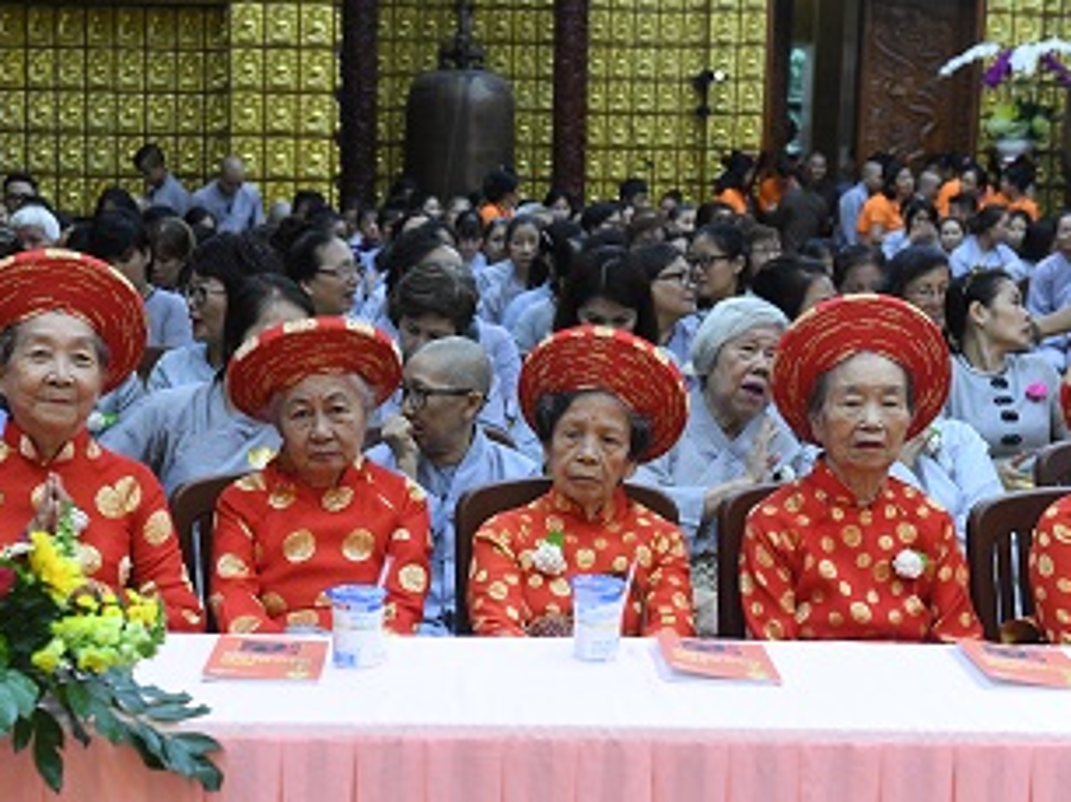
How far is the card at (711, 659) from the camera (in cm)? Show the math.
Opposite edges: (659, 654), (774, 664)
True size ≈ 17.2 cm
Size in pixels = √((774 - 659)² + (664 - 654)²) = 115 px
Focal length ≈ 2040 px
Depth = focal length · true size / size in pixels = 2040 · 17.2 / 115 = 305.1 cm
